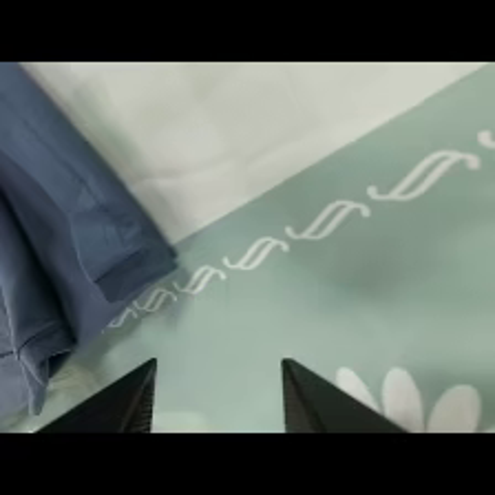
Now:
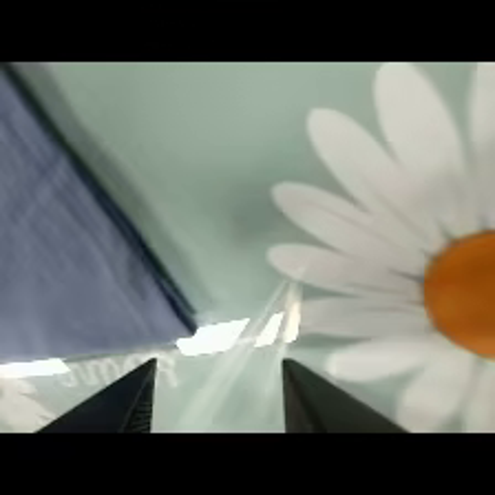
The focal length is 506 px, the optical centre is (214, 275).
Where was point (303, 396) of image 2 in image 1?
on the gripper
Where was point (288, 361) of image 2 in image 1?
on the gripper
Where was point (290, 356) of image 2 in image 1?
moved
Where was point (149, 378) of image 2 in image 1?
on the gripper
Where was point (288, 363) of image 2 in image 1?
on the gripper
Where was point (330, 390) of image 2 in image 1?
on the gripper
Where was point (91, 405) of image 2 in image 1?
on the gripper
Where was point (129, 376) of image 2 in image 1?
on the gripper
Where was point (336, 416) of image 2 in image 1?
on the gripper
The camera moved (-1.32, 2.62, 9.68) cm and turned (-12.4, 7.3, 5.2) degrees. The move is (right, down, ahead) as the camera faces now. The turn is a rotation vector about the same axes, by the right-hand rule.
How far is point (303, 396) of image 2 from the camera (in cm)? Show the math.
In image 1: it moves with the camera, so can't triangulate
Depth by eye ≈ 16.5 cm
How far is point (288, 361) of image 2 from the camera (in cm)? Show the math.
In image 1: it moves with the camera, so can't triangulate
Depth by eye ≈ 18.9 cm
